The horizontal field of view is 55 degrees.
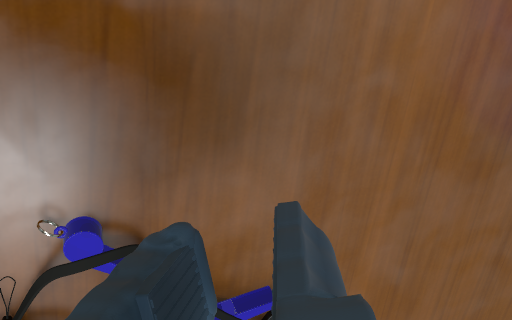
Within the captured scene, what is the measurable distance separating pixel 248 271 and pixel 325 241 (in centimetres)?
17.1

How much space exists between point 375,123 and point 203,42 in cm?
12.6

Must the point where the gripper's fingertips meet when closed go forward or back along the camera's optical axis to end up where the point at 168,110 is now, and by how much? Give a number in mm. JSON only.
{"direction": "forward", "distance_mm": 75}

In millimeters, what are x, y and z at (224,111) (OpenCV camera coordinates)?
(-18, -28, 277)

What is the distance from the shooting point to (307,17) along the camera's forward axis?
269mm

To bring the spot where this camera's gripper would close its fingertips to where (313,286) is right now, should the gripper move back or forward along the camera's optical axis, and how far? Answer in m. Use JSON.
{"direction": "back", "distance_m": 0.066}

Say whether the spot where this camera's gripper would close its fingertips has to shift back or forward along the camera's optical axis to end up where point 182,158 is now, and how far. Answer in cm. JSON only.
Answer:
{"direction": "forward", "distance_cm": 9.0}

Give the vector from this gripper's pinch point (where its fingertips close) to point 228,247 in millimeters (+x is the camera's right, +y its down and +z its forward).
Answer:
(-27, 23, 127)

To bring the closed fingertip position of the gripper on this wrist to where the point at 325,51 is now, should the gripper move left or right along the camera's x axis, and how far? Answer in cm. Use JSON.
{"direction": "right", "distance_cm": 3.1}

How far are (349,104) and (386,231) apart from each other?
0.111 meters

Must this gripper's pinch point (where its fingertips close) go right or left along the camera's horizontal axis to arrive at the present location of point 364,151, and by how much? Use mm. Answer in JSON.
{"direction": "right", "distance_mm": 62}

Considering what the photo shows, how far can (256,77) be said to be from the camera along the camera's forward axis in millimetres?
274

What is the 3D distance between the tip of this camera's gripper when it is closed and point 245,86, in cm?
11.4

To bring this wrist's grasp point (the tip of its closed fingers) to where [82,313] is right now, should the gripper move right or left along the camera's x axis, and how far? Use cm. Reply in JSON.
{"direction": "left", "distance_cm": 5.8}

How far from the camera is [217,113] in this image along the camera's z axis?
10.86 inches

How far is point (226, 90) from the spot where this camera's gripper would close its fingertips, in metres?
0.112

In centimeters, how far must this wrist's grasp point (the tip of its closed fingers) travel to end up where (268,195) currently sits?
12.1

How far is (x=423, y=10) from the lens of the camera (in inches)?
11.48

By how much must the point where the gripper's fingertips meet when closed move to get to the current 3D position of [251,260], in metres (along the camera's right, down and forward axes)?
(-0.013, 0.034, 0.138)

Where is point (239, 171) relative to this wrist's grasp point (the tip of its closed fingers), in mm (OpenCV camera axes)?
(-20, -27, 106)
